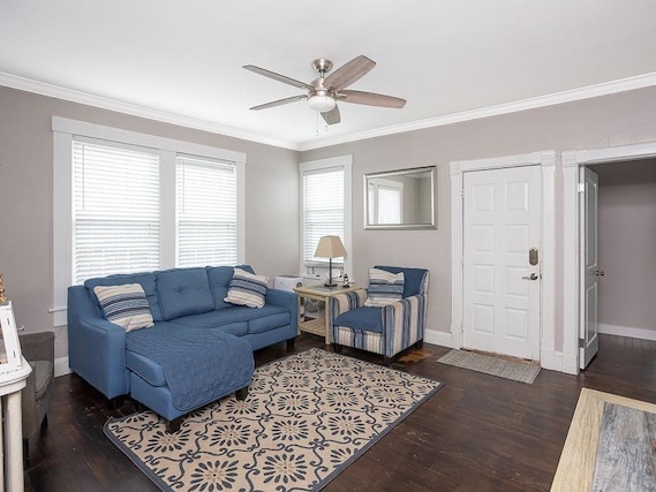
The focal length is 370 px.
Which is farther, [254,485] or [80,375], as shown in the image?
[80,375]

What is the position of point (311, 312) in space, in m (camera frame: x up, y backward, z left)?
(-0.95, -5.33, 0.23)

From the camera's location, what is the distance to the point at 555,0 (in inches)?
80.5

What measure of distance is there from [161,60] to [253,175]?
7.48 feet

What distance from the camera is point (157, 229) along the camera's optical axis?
4.21m

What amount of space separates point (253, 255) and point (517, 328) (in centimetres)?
334

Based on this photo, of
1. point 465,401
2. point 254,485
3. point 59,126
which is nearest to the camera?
point 254,485

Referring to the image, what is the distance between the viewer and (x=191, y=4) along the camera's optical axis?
7.10 feet

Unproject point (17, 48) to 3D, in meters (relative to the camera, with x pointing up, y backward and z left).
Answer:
(1.40, -2.73, 2.20)

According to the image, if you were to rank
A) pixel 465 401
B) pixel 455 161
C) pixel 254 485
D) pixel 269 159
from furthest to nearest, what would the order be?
1. pixel 269 159
2. pixel 455 161
3. pixel 465 401
4. pixel 254 485

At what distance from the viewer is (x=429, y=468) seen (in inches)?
83.9

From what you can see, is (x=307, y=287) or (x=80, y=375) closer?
(x=80, y=375)

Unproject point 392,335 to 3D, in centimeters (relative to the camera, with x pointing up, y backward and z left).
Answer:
(-89, -368, -64)

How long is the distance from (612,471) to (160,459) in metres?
2.25

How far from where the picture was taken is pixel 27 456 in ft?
7.52

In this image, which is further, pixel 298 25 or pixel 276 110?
pixel 276 110

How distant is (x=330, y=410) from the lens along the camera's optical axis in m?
2.80

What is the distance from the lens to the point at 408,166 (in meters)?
4.55

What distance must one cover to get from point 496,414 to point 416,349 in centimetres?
149

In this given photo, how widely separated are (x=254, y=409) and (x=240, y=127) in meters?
3.38

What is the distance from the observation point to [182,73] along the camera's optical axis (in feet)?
10.2

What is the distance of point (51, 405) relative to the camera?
297 centimetres

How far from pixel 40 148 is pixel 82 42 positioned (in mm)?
1301
